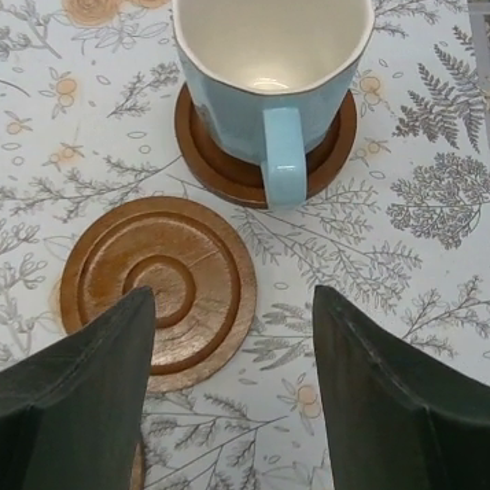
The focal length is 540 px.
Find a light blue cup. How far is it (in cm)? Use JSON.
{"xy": [272, 0], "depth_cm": 24.5}
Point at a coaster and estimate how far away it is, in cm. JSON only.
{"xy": [172, 245], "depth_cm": 30.7}
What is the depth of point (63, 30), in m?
0.356
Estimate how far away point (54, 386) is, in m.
0.079
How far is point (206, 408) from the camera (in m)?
0.292
